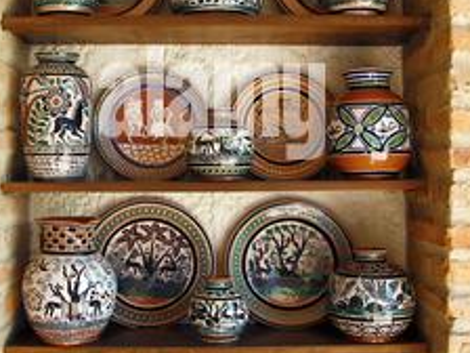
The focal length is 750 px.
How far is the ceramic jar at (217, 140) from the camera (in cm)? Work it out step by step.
Edges: (221, 109), (221, 180)
Real size: about 15.9 cm
Apparent size = 180 - 109 = 71 px
Depth = focal length * real size / apparent size = 750 * 15.9 / 71 = 168.0 cm
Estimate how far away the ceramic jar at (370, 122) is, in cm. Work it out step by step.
Edges: (370, 67), (370, 176)
Real size: about 24.6 cm
Apparent size = 176 - 67 = 109 px
Depth = focal length * real size / apparent size = 750 * 24.6 / 109 = 169.3 cm
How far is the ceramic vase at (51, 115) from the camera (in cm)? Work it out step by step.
Edges: (54, 50), (57, 179)
Real size: about 29.1 cm
Apparent size = sqrt((57 - 54)^2 + (179 - 50)^2) = 129 px
Depth = focal length * real size / apparent size = 750 * 29.1 / 129 = 169.2 cm
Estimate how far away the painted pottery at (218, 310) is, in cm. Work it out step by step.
Edges: (218, 277), (218, 343)
Real size: about 14.7 cm
Apparent size = 343 - 277 = 66 px
Depth = focal length * real size / apparent size = 750 * 14.7 / 66 = 167.0 cm
